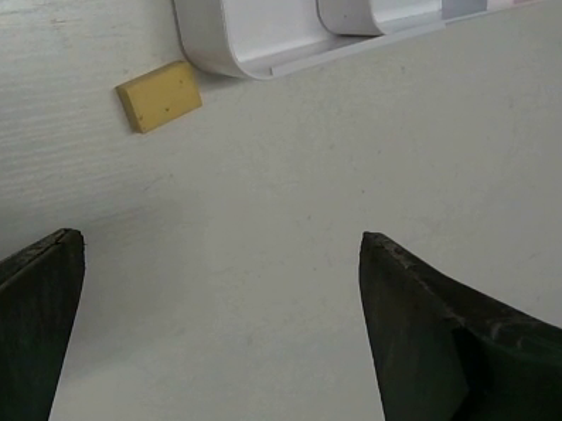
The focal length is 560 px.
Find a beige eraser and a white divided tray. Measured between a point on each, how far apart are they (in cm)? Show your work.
Beige eraser: pixel (159, 97), depth ≈ 24.4 cm
White divided tray: pixel (307, 9), depth ≈ 28.9 cm
Offset across the image ≈ 8.8 cm
Depth offset = 28.9 − 24.4 = 4.5 cm
Straight-line distance = √(offset across the image² + depth offset²) = √(8.8² + 4.5²) = 9.9 cm
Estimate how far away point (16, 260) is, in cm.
11.7
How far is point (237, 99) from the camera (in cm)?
28.0
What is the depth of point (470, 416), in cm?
7.7
